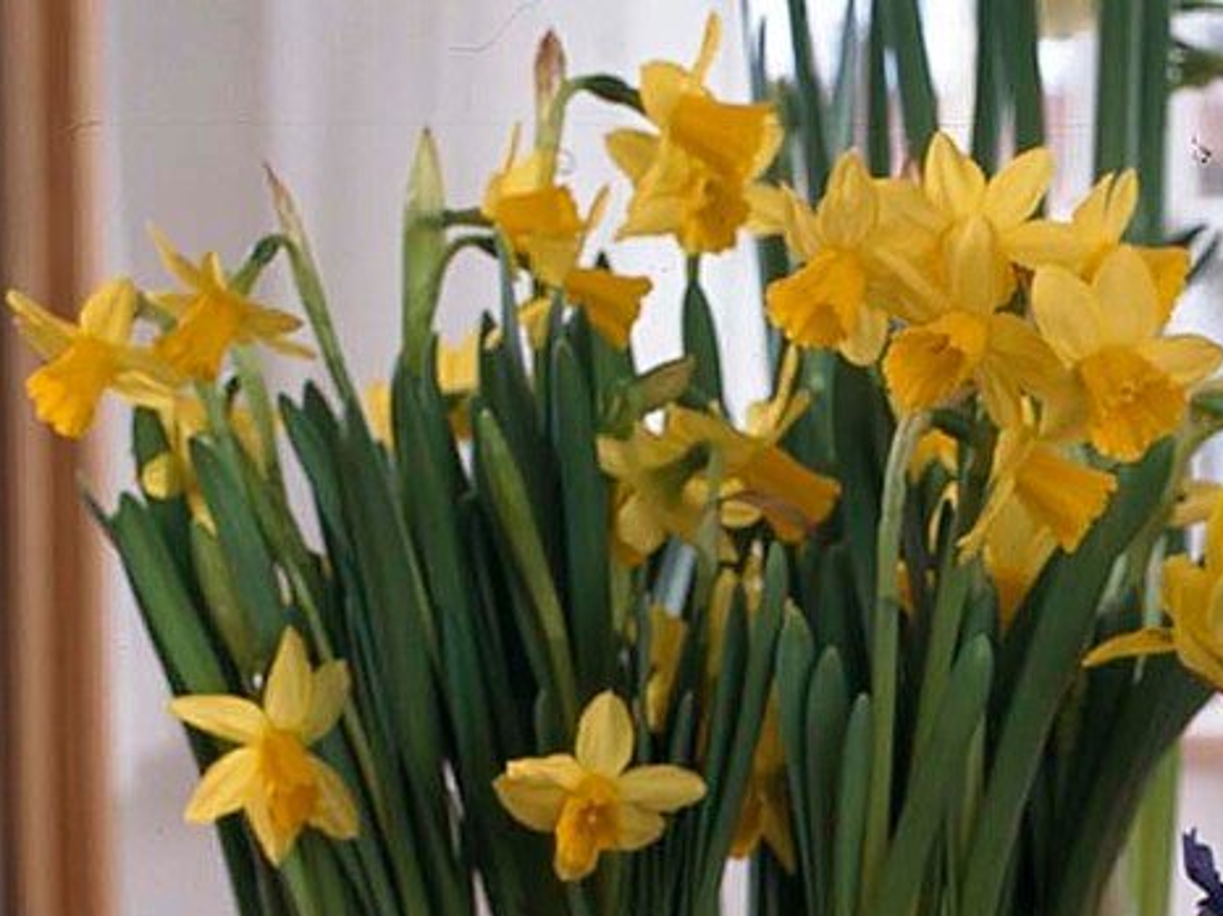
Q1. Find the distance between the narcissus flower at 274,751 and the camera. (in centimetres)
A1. That's 133.4 cm.

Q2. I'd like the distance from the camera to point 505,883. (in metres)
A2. I'd estimate 1.386 m.

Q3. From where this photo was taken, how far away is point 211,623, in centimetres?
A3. The camera is 137.8 cm from point 211,623.

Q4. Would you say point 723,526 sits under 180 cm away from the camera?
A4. yep

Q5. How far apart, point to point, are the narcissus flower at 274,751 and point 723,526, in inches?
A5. Straight line: 4.9 in.

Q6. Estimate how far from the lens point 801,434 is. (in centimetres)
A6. Approximately 138.5 cm.

